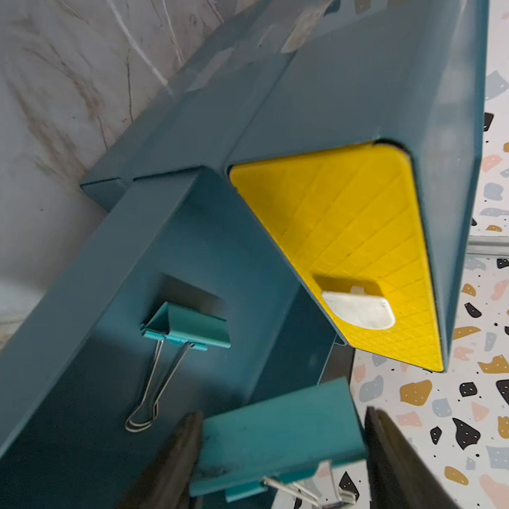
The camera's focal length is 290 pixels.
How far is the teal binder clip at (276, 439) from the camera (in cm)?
8.6
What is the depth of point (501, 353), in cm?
49.7
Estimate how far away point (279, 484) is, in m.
0.080
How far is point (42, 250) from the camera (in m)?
0.192
